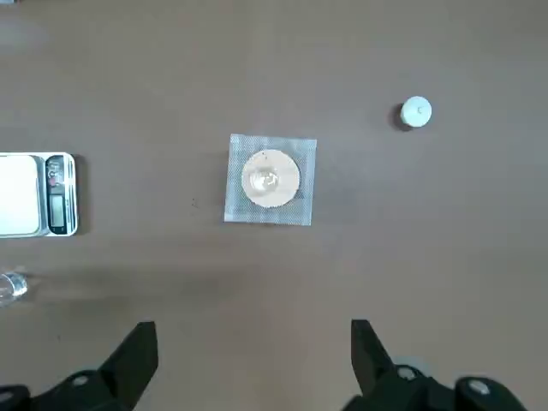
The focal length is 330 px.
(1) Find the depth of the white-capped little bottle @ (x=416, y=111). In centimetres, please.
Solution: 56.3
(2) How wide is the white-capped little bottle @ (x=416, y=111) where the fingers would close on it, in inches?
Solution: 2.1
